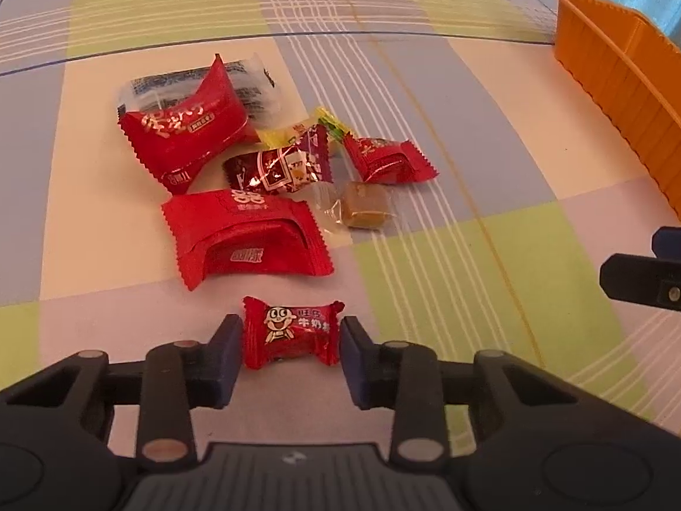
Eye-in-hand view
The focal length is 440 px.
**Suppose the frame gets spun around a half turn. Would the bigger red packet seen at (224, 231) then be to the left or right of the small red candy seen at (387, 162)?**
Right

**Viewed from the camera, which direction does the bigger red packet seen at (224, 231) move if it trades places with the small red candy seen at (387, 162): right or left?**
Right

